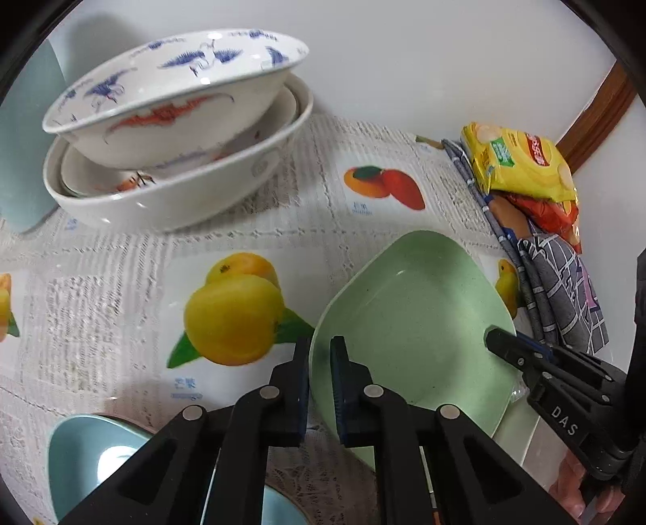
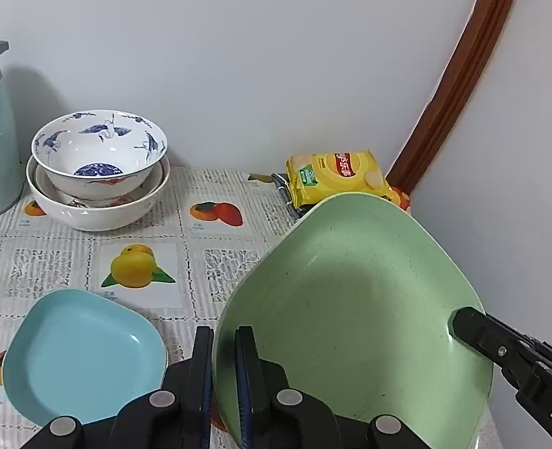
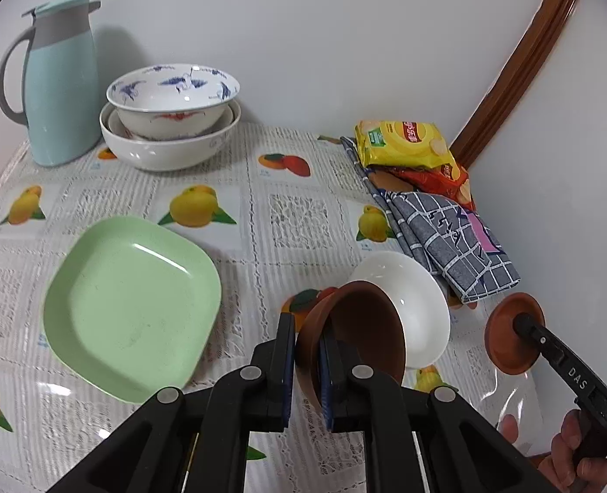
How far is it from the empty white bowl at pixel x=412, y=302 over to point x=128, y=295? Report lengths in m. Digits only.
0.284

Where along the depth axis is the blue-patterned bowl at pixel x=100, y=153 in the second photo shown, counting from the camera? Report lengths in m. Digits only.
0.414

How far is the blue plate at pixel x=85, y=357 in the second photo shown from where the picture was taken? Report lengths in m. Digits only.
0.241

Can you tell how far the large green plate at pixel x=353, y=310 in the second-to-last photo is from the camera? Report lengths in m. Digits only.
0.157

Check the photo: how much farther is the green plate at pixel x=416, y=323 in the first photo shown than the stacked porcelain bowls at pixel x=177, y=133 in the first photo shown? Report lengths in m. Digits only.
0.071

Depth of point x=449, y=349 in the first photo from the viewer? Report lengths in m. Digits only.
0.154

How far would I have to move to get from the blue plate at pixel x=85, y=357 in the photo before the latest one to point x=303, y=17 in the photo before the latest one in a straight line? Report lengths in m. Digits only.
0.553

